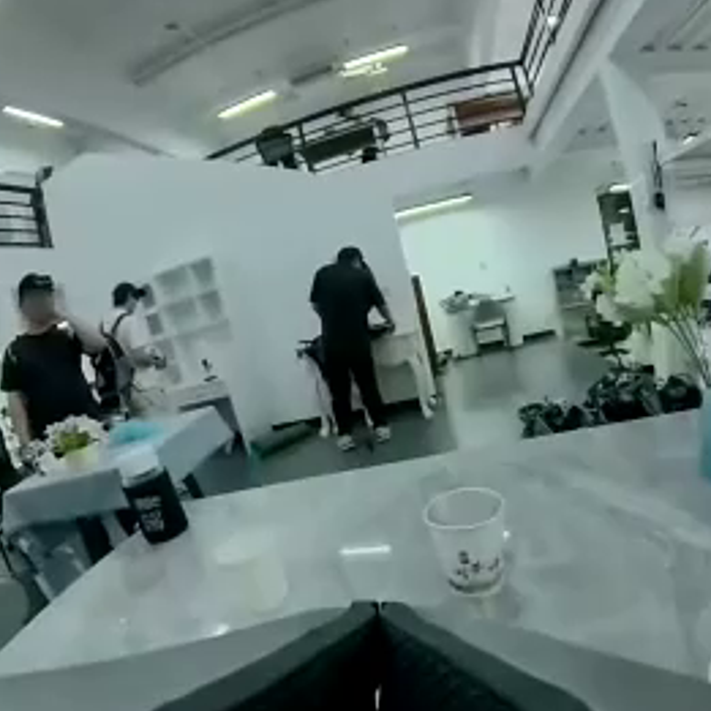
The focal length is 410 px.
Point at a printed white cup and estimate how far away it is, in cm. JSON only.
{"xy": [464, 538], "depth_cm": 34.5}
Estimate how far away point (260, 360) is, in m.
3.89
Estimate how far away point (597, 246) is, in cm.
502.8
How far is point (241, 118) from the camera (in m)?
5.26
